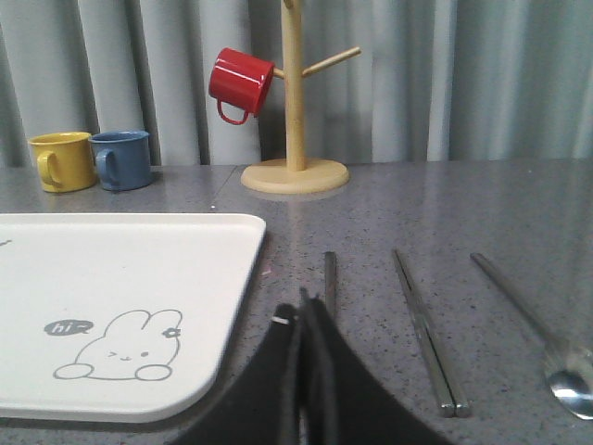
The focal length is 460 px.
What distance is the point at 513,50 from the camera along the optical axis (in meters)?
0.64

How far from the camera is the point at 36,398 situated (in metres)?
0.24

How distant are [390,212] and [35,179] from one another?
0.51 metres

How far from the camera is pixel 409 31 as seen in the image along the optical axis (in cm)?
64.6

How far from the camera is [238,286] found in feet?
1.14

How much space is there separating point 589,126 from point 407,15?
1.031 ft

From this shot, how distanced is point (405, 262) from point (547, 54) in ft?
1.53

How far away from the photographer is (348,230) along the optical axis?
453 millimetres

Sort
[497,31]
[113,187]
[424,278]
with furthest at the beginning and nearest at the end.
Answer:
[497,31] > [113,187] > [424,278]

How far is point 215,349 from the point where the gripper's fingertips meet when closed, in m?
0.17

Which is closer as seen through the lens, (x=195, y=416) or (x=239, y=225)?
(x=195, y=416)

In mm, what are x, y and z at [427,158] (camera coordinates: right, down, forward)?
(207, -81, 706)

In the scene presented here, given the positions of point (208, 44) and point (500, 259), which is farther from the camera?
point (208, 44)

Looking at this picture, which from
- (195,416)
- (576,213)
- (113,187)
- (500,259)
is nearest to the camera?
(195,416)

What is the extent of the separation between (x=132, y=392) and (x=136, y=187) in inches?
16.02

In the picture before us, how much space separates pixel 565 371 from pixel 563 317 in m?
0.06

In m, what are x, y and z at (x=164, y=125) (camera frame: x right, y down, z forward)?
(-0.199, -0.133, 0.707)

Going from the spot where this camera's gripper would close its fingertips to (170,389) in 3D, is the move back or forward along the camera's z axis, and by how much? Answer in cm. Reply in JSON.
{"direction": "forward", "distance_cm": 13.0}

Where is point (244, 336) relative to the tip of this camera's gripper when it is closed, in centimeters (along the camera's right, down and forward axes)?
(-3.5, 4.7, 17.5)

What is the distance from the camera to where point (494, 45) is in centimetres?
65.0

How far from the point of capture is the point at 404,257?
15.48 inches

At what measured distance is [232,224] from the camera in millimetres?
460

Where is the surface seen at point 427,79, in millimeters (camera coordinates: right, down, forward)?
(195, -193, 669)

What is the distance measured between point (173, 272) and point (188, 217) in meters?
0.10

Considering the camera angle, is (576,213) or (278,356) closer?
(278,356)

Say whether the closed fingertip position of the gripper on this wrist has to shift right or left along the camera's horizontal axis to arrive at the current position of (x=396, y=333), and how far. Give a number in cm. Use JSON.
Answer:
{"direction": "right", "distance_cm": 6.2}

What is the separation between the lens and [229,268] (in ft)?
1.24
